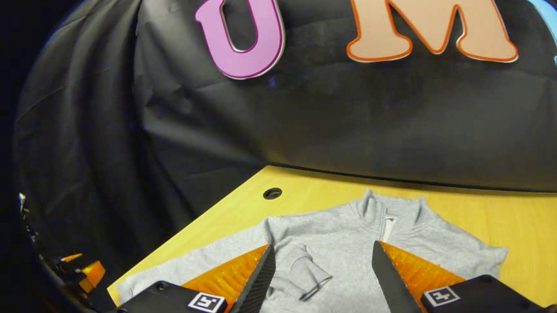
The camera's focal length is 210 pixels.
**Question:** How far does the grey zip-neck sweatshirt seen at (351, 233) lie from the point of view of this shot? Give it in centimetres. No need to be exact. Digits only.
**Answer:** 37

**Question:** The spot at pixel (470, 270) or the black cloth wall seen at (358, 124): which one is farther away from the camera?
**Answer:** black cloth wall seen at (358, 124)

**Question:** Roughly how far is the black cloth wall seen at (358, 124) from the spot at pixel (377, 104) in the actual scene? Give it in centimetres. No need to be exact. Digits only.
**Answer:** 7

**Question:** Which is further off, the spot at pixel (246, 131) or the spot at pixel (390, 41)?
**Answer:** spot at pixel (246, 131)

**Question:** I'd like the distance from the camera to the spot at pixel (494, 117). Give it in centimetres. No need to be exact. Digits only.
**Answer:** 24

